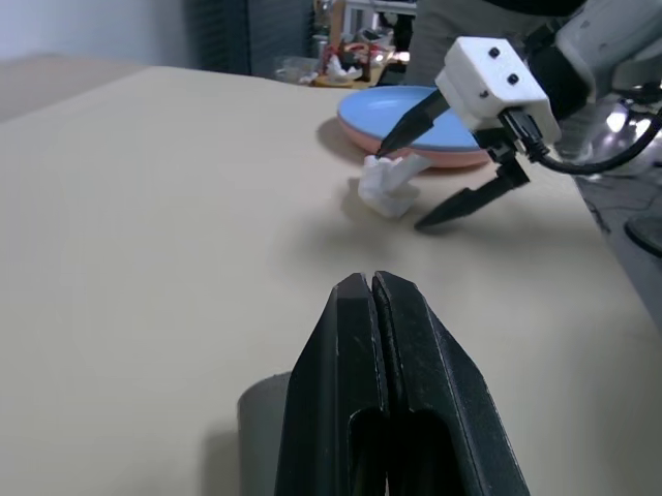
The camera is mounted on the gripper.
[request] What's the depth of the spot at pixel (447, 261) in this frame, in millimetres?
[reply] Maybe 277 mm.
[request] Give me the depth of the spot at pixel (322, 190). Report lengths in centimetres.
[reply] The spot at pixel (322, 190) sits about 34.6 cm away.
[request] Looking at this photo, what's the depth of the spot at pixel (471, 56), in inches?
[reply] I'd estimate 8.7 in.
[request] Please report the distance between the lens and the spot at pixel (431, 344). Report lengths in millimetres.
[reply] The camera is 68 mm from the spot at pixel (431, 344).
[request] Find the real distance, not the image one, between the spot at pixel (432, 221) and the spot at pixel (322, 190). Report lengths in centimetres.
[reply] I'd say 9.9 cm.
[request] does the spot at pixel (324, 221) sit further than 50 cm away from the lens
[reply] no
